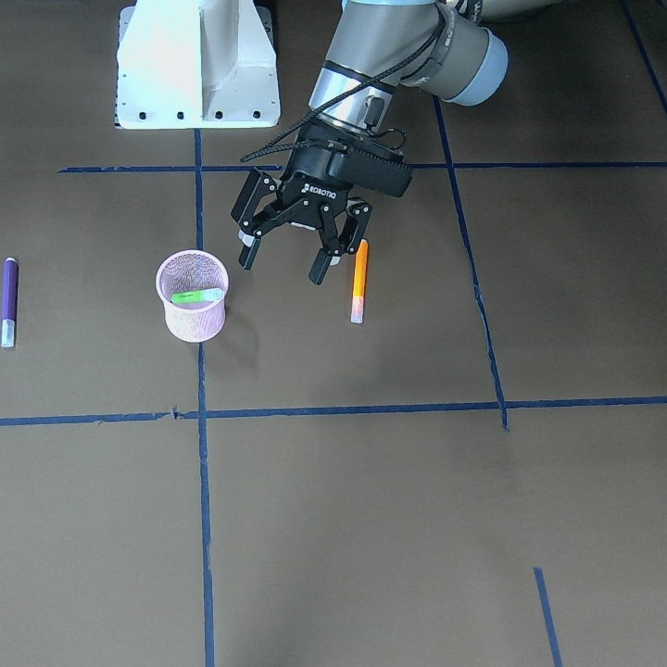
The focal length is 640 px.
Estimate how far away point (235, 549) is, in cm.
76.7
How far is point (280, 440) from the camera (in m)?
0.821
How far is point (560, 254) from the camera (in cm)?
96.2
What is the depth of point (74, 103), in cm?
103.2
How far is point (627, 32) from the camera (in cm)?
117.0
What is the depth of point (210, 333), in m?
0.878
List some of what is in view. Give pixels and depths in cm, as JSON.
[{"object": "pink mesh pen holder", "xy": [191, 283], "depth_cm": 89.6}, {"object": "purple highlighter pen", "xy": [10, 266], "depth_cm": 90.2}]
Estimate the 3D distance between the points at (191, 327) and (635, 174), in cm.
75.8
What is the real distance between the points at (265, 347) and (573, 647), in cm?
51.1
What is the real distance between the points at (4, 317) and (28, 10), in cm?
59.6
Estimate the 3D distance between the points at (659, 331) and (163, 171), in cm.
76.4
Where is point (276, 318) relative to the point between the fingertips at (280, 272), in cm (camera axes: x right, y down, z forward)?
0.4, 4.5, 17.7
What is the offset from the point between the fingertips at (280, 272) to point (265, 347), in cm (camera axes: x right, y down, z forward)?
-1.2, 8.6, 16.4
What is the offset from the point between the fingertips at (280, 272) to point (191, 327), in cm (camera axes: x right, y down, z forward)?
-11.1, 5.9, 13.7
